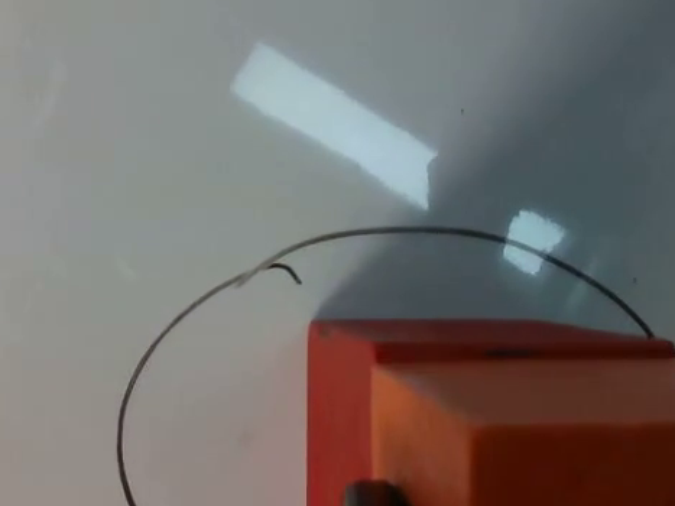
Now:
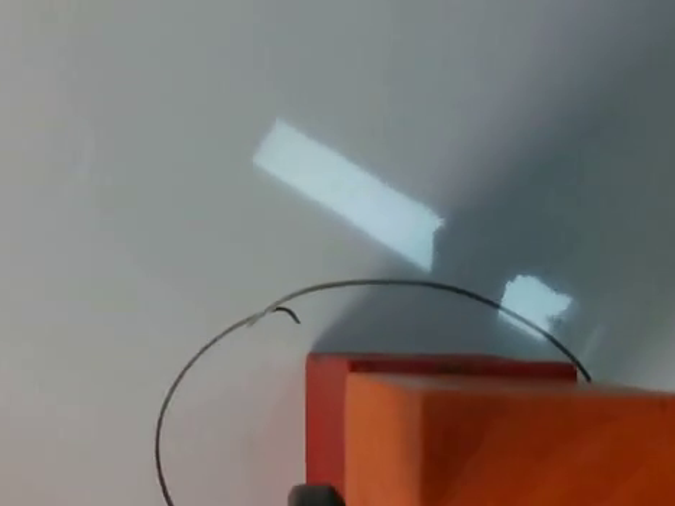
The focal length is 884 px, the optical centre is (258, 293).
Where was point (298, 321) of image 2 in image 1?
[299, 281]
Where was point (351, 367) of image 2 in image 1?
[377, 355]
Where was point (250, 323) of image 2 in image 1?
[239, 283]
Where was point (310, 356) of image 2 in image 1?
[313, 324]
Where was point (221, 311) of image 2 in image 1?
[200, 269]
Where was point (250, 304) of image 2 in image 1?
[237, 260]
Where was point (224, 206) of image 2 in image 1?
[202, 133]
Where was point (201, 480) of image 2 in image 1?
[176, 481]
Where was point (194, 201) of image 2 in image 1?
[163, 127]
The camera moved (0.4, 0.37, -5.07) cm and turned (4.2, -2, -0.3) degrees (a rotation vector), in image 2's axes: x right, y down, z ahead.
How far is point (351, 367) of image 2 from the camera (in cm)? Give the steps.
In image 1: (377, 355)
Lens distortion: small
Corrected for the turn = (377, 355) rotated by (-4.2, 2, 0.3) degrees = (409, 422)
Disparity in x = 409 − 351 = 58 px
Pixels from centre = 409 − 258 = 151 px
Depth = (focal length × move right − pixels from centre × move ahead) ÷ disparity = (884 × 0.4 − 151 × (-5.07)) ÷ 58 = (353.6 − (-765.57)) ÷ 58 = 1119.17 ÷ 58 = 19.3 cm
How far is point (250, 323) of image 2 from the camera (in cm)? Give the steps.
In image 1: (239, 283)
Lens distortion: small
Corrected for the turn = (239, 283) rotated by (-4.2, 2, 0.3) degrees = (270, 348)
Disparity in y = 348 − 323 = 25 px
Pixels from centre = 348 − 293 = 55 px
Depth = (focal length × move down − pixels from centre × move ahead) ÷ disparity = (884 × 0.37 − 55 × (-5.07)) ÷ 25 = (327.08 − (-278.85)) ÷ 25 = 605.93 ÷ 25 = 24.2 cm
